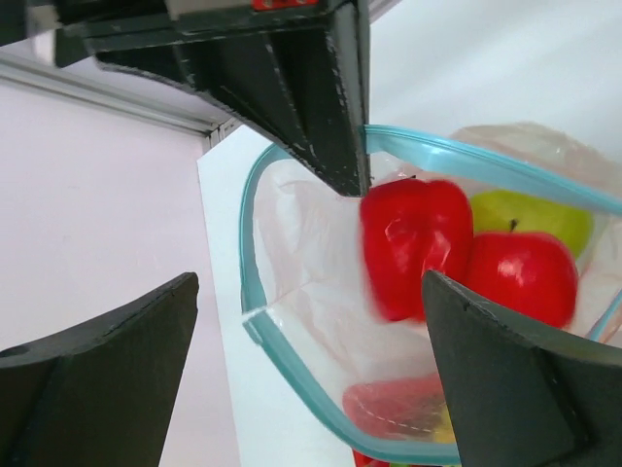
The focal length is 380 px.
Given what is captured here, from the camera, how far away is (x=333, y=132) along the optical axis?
142mm

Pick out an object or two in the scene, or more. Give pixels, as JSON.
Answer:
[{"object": "yellow-green toy apple", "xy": [536, 220]}, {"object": "clear crinkly plastic zip-top bag", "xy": [301, 233]}]

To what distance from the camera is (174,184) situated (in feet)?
2.208

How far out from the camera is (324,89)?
0.129 metres

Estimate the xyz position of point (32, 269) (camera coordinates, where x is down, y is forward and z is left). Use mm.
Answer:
(50, 487, 365)

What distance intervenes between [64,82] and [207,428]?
57.4cm

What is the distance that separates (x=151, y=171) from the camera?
648 mm

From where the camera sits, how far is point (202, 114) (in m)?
0.699

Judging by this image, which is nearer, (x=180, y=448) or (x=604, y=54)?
(x=604, y=54)

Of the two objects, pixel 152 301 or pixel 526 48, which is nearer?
pixel 152 301

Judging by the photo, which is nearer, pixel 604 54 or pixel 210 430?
pixel 604 54

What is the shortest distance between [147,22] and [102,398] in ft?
0.378

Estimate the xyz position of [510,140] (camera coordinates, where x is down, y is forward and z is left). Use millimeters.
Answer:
(-86, 356, -189)

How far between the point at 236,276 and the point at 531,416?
57.4 cm

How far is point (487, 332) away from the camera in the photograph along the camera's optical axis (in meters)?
0.093

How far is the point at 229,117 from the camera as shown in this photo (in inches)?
28.03

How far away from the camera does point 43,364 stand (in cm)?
6.4

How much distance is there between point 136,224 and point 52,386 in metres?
0.590
